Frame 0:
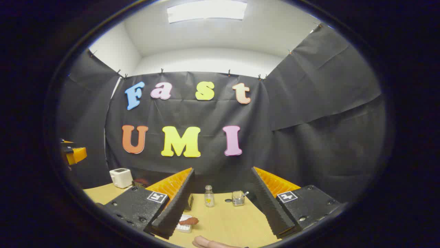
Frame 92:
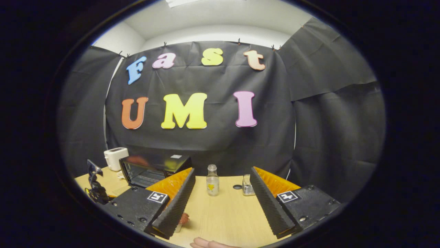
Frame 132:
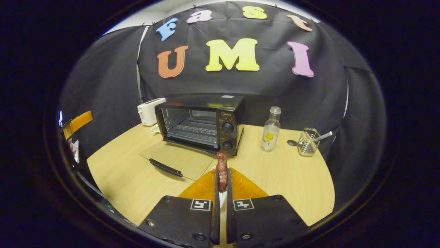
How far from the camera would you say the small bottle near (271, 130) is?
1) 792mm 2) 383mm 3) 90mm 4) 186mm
2
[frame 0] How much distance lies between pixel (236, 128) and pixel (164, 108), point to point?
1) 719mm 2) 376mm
1
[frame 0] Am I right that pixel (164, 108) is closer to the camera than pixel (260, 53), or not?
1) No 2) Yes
2
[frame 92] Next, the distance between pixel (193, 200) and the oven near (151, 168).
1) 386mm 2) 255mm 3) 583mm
2
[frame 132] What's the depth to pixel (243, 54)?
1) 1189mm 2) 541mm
2
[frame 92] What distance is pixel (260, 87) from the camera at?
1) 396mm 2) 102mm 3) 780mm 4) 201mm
3
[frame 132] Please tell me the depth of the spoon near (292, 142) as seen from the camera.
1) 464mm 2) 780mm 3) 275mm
1
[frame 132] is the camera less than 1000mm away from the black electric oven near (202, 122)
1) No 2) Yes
2
